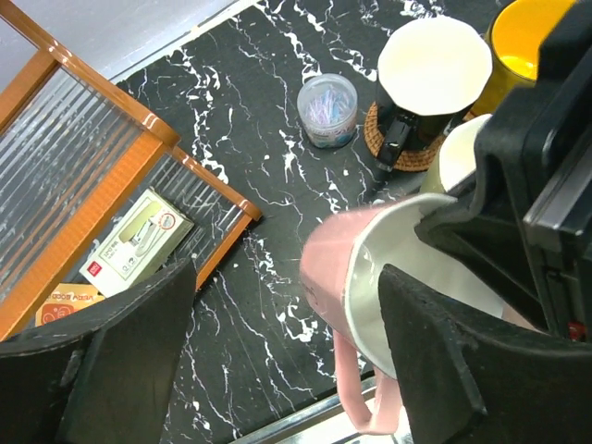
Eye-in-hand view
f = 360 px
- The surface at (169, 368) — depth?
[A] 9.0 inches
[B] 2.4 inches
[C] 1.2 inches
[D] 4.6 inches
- D
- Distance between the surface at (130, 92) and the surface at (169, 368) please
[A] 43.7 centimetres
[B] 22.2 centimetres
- A
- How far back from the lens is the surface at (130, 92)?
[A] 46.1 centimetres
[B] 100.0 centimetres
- A
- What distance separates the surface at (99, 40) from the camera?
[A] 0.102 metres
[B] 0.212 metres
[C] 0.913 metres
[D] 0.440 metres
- D
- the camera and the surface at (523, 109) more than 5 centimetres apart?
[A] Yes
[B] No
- A
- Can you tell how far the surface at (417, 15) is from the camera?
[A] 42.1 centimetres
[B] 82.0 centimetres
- A
